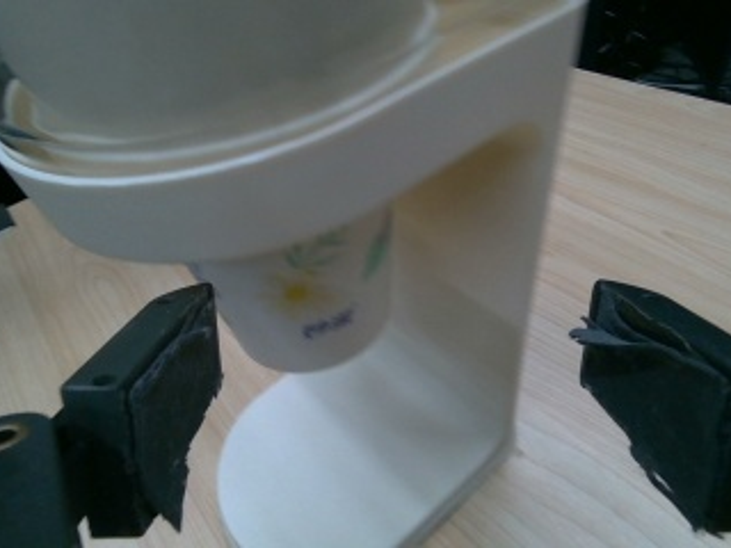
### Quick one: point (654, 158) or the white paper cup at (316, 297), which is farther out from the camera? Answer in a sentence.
When the white paper cup at (316, 297) and point (654, 158) are compared by camera distance, the farther is point (654, 158).

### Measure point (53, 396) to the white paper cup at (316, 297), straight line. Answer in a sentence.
As the crow flies, point (53, 396) to the white paper cup at (316, 297) is 23.8 cm.

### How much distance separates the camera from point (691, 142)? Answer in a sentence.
The range from the camera to point (691, 142) is 37.9 cm.

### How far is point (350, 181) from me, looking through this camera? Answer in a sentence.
From where the picture was taken, point (350, 181) is about 8.6 cm away.

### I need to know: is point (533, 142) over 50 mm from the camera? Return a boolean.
true

